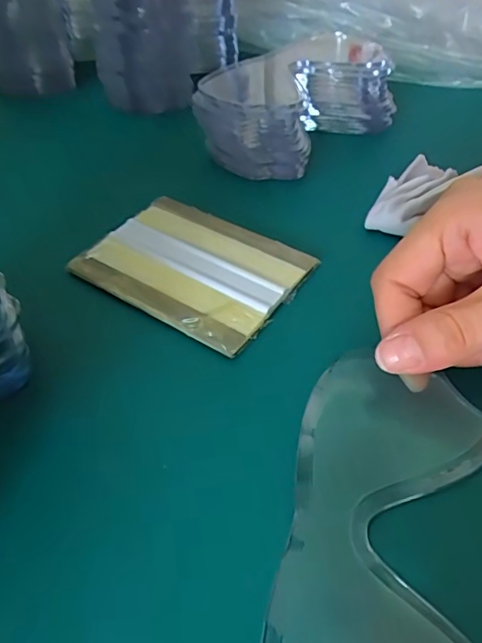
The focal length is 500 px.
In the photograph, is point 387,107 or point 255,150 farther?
point 387,107

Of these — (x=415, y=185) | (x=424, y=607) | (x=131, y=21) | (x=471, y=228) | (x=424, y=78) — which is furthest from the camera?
(x=424, y=78)

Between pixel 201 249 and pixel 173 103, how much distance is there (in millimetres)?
186

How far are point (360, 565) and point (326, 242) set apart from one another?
161 millimetres

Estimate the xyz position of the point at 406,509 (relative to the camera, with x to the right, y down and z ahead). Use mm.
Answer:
(55, 62, 166)

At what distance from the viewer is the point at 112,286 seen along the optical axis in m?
0.235

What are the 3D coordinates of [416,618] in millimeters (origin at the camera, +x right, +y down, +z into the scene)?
(51, 86, 146)

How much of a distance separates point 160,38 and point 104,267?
0.614ft

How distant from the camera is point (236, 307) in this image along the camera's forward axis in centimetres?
22.6

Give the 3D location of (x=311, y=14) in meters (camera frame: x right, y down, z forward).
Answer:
(0.061, -0.269, 0.438)

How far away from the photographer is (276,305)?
0.227m

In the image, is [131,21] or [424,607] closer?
[424,607]

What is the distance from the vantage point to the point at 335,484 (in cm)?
17.0

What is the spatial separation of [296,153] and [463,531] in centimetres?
21.2

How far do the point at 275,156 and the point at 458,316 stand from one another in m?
0.159

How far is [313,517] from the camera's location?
0.164 metres

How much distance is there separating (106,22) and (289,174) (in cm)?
16.3

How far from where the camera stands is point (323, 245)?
0.263 meters

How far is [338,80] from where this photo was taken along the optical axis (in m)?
0.315

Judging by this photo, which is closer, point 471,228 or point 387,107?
point 471,228

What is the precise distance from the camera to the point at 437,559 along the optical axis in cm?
15.6

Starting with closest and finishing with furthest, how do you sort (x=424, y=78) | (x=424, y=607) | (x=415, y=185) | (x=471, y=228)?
(x=424, y=607) < (x=471, y=228) < (x=415, y=185) < (x=424, y=78)

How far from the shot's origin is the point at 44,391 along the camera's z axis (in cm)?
21.0
